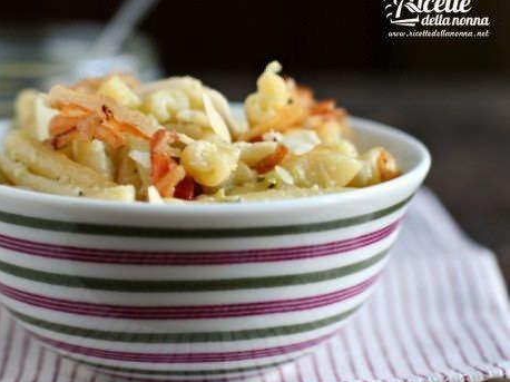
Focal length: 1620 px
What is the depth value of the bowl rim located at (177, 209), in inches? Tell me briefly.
The camera is separated from the bowl rim located at (177, 209) by 16.4 inches.
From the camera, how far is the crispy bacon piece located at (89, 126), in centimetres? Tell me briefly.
The distance from the camera to the crispy bacon piece located at (89, 126) is 45.1 centimetres.
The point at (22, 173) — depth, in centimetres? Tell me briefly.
In camera coordinates, the point at (22, 173) has a depth of 46.7 centimetres.
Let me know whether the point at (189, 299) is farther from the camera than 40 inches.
No.
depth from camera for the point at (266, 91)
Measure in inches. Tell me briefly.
The camera is separated from the point at (266, 91) by 18.9 inches.
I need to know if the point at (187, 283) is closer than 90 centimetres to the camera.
Yes.
